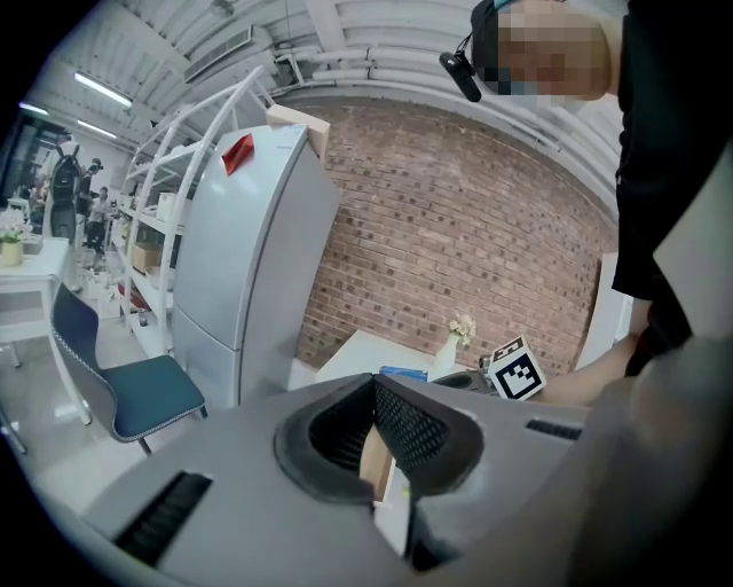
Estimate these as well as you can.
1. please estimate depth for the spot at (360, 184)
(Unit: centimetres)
102.0 centimetres
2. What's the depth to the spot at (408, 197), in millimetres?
983 millimetres
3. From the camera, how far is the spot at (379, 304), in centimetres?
103.8 centimetres
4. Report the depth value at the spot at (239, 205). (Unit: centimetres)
47.9 centimetres
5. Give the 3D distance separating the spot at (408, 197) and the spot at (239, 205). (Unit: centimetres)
90.0 centimetres
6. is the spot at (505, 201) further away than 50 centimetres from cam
Yes
